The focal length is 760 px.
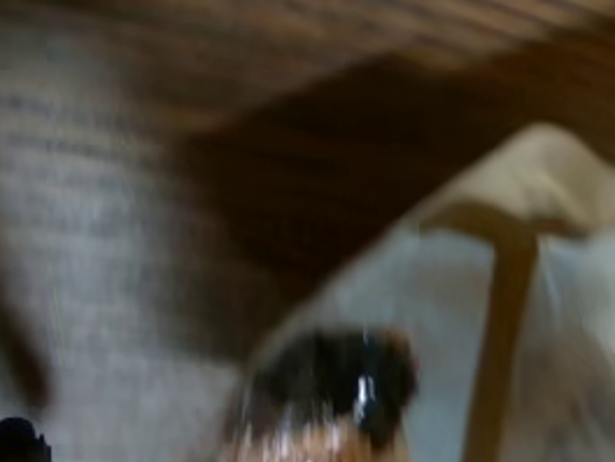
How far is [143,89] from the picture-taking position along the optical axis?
76mm

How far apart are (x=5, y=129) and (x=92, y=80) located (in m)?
0.010

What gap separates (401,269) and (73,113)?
0.137ft

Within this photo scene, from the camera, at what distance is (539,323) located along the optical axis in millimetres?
98

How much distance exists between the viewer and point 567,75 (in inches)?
3.26

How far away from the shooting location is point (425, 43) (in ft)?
0.254

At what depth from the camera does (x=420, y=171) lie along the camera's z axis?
87mm

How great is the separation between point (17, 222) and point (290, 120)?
0.031m

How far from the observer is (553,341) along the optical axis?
0.100 meters

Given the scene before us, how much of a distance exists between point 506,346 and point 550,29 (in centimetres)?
4.2

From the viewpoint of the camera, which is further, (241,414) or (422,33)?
(241,414)

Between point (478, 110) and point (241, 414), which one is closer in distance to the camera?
point (478, 110)

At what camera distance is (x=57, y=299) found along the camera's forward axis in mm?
90

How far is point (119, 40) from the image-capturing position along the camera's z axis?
0.072m

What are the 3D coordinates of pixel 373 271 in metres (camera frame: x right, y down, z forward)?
(0.008, 0.005, 0.093)

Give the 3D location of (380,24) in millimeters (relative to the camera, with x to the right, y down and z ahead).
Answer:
(7, -21, 76)

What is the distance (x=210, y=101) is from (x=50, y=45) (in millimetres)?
16

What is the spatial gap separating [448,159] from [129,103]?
0.118 feet

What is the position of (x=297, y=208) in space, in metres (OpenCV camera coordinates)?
(-0.001, -0.003, 0.088)

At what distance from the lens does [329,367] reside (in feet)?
0.317
